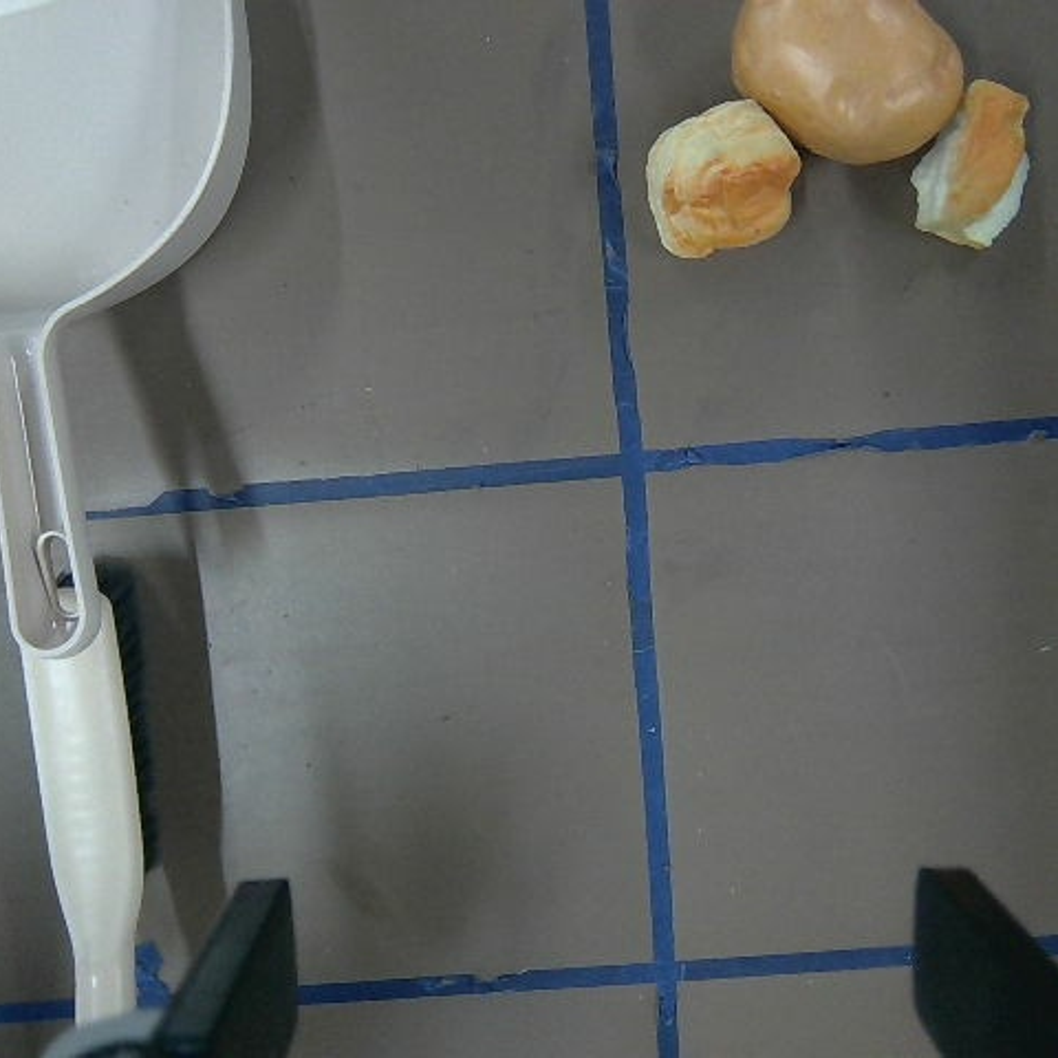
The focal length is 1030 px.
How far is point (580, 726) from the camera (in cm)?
46.8
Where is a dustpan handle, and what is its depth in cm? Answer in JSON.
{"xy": [18, 375], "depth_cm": 39.4}
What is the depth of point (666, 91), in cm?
43.6
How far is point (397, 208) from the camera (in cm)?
44.6
